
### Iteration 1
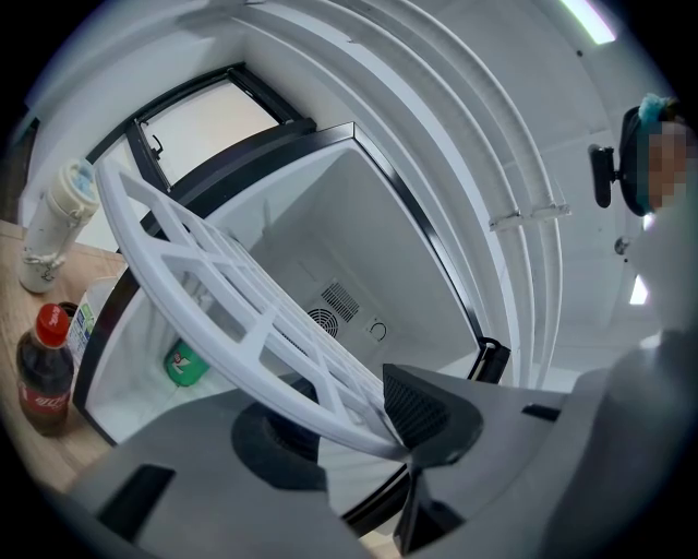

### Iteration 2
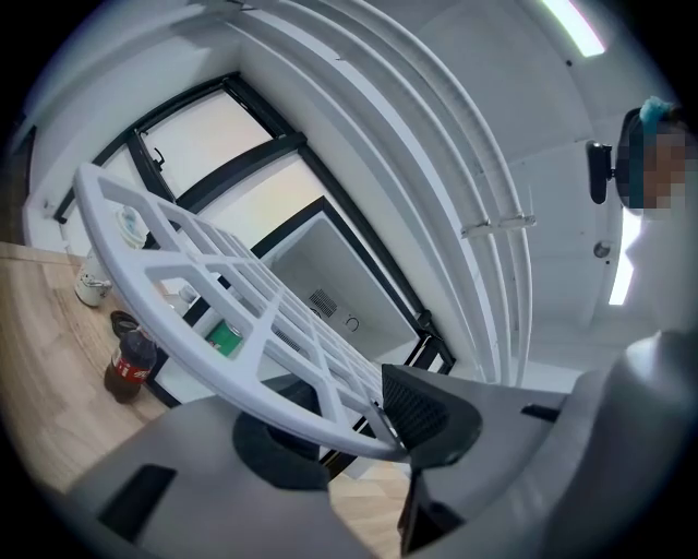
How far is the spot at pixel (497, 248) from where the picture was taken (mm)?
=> 805 mm
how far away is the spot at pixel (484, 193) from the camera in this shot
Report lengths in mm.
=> 665 mm
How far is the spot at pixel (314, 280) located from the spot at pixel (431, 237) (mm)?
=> 889 mm
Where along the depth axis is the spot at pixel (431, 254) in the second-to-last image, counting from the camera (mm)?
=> 181 mm
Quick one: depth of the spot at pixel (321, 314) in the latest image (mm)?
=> 484 mm
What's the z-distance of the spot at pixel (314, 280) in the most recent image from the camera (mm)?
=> 476 mm
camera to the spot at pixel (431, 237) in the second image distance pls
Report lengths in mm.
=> 1020 mm
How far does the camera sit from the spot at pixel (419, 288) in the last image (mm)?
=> 1255 mm
